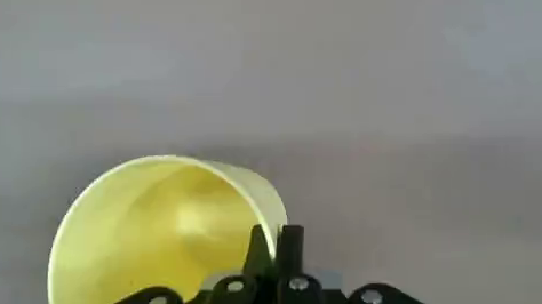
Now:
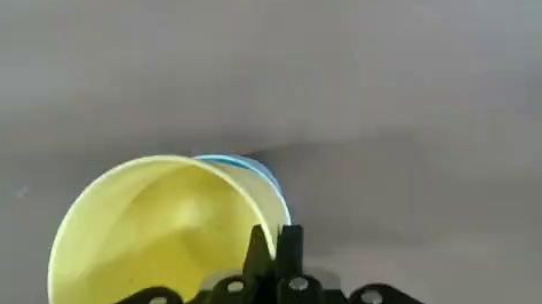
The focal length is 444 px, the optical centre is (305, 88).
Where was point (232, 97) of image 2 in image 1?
hidden
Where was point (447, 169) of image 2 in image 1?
hidden
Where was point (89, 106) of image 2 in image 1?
hidden
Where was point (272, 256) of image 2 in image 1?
on the gripper
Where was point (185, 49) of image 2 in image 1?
hidden
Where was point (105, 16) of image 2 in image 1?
[87, 159]
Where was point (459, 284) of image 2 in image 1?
out of view
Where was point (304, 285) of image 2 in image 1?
on the gripper
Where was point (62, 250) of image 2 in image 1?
moved
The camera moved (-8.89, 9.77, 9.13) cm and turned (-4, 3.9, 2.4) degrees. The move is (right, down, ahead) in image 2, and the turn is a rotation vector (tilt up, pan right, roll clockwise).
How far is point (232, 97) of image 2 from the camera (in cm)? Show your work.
Match in image 1: hidden, so can't triangulate
Depth: about 30.1 cm
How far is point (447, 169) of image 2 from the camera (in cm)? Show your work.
Match in image 1: hidden, so can't triangulate
Depth: about 28.6 cm
